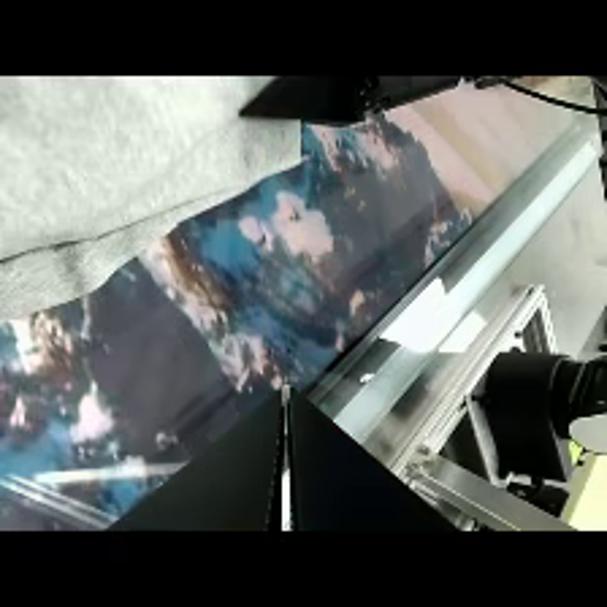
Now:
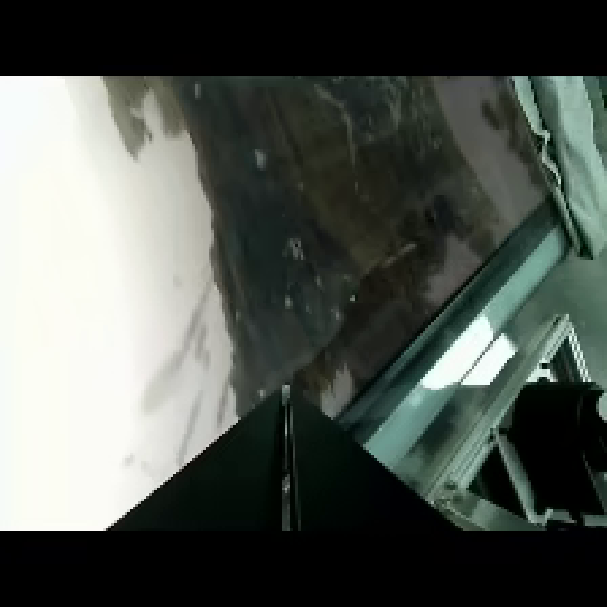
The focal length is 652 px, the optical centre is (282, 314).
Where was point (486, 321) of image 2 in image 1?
[464, 289]
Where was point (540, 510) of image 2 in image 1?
[503, 474]
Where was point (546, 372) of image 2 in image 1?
[518, 342]
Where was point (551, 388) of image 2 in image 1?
[523, 357]
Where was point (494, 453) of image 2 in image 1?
[465, 419]
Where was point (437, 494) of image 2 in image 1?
[411, 459]
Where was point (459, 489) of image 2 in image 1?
[431, 453]
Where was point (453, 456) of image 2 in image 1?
[426, 421]
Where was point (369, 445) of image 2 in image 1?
[348, 409]
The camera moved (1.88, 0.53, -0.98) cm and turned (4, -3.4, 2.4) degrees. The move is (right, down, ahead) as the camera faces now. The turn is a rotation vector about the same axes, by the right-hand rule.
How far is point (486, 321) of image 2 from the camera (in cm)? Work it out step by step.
Same point in image 1: (464, 289)
Lens distortion: small
Without the rotation = (464, 289) rotated by (-4, 3.4, -2.4) degrees = (506, 326)
Shift in x = 506 - 486 = 20 px
Pixels from centre = 506 - 282 = 224 px
Depth = (focal length * move right - pixels from centre * move ahead) / shift = (652 * 1.88 - 224 * (-0.98)) / 20 = (1225.76 - (-219.52)) / 20 = 1445.28 / 20 = 72.3 cm
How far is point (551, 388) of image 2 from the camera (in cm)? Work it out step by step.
Same point in image 1: (523, 357)
Lens distortion: small
Without the rotation = (523, 357) rotated by (-4, 3.4, -2.4) degrees = (572, 393)
Shift in x = 572 - 551 = 21 px
Pixels from centre = 572 - 282 = 290 px
Depth = (focal length * move right - pixels from centre * move ahead) / shift = (652 * 1.88 - 290 * (-0.98)) / 21 = (1225.76 - (-284.2)) / 21 = 1509.96 / 21 = 71.9 cm
